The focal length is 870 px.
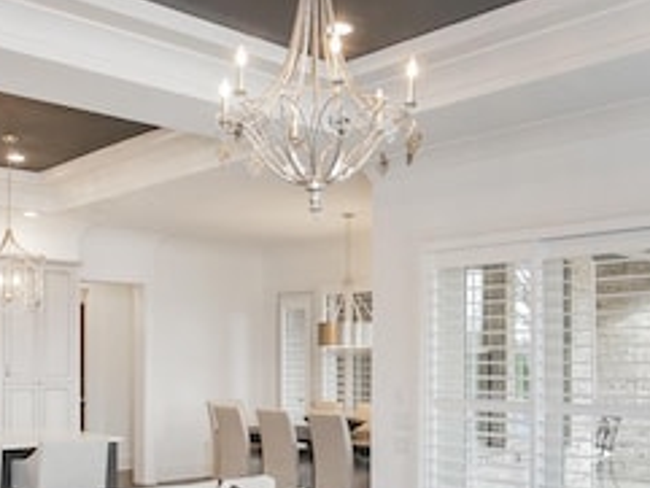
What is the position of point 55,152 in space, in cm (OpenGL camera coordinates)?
(-226, 75, -730)

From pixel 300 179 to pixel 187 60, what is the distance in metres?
2.04

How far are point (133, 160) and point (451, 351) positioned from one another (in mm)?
3184

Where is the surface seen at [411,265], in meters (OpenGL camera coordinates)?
(0.61, -0.17, -6.20)

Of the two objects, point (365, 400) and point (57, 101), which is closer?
point (57, 101)

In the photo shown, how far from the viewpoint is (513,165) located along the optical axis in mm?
5644

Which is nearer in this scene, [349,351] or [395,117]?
[395,117]

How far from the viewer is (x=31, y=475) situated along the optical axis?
19.8 ft

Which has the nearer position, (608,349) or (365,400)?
(608,349)

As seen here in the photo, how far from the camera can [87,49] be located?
14.6 ft

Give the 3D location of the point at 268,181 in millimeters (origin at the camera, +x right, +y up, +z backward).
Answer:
(-458, 477, -7013)

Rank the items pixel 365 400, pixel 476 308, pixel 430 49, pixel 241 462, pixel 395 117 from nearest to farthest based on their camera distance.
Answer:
pixel 395 117
pixel 430 49
pixel 476 308
pixel 241 462
pixel 365 400

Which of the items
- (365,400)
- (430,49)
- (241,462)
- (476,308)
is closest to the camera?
(430,49)

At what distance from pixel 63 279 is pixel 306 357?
3.18 meters

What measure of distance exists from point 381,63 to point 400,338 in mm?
2083

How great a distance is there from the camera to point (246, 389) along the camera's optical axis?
428 inches

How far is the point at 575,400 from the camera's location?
525 centimetres

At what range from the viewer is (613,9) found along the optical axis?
4.20 metres

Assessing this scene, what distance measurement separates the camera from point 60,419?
8.83m

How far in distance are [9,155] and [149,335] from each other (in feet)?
10.5

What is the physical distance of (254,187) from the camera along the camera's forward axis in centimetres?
724

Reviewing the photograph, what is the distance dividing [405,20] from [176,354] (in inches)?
259

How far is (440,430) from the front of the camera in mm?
5868
